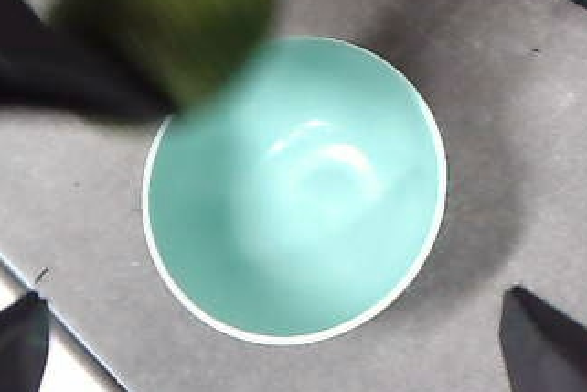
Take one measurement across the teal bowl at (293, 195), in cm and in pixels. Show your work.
Actual size ≈ 11.8 cm
Opposite edges: (174, 294), (422, 100)
Size in pixels = √((422 − 174)² + (294 − 100)²) = 315 px
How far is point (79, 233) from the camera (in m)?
0.398
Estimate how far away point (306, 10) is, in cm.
40.1
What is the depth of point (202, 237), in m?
0.347
